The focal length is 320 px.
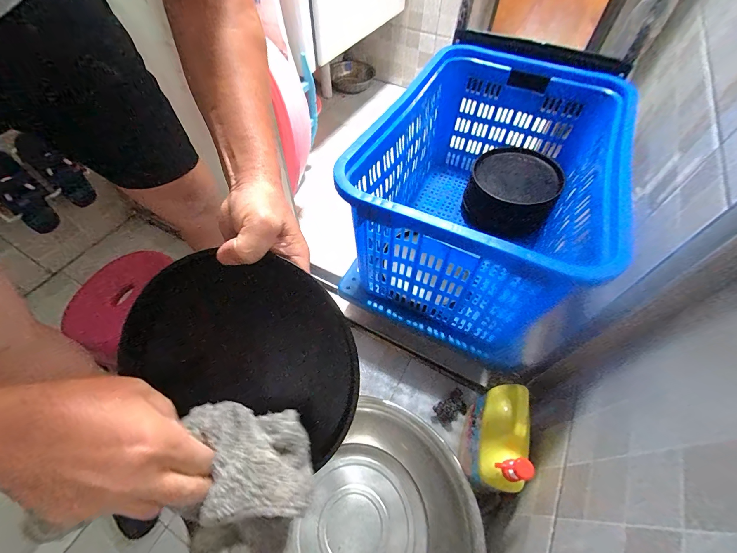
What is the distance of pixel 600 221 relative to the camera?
534 mm

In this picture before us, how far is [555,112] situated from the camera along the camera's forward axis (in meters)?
0.797

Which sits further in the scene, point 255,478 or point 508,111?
point 508,111

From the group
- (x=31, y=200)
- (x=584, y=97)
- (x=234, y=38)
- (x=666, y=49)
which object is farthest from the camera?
(x=666, y=49)

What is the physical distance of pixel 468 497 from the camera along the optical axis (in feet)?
1.923

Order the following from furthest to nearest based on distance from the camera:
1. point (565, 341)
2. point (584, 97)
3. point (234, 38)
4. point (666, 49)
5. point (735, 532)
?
point (666, 49)
point (584, 97)
point (565, 341)
point (234, 38)
point (735, 532)

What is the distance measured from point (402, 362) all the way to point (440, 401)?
14.1 centimetres

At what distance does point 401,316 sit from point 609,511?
47.5cm

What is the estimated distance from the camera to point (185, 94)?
548mm

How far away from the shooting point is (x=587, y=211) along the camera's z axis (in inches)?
23.04

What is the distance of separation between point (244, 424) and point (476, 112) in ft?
3.101

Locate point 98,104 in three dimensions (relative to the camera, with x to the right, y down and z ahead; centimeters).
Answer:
(-38.3, -24.4, 45.5)

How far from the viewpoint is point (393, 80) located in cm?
156.2

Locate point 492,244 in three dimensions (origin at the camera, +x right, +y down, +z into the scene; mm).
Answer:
(175, -46, 453)

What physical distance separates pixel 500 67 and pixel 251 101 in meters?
0.752

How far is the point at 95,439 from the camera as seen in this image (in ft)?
0.699

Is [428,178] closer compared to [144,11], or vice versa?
[144,11]

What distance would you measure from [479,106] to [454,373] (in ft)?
2.411

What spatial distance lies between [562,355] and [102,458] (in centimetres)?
73.0

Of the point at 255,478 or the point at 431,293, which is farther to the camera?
the point at 431,293

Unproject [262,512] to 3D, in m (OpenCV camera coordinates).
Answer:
(-0.084, 0.187, 0.254)

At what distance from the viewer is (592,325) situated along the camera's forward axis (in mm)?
590

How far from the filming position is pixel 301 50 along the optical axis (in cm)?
96.1
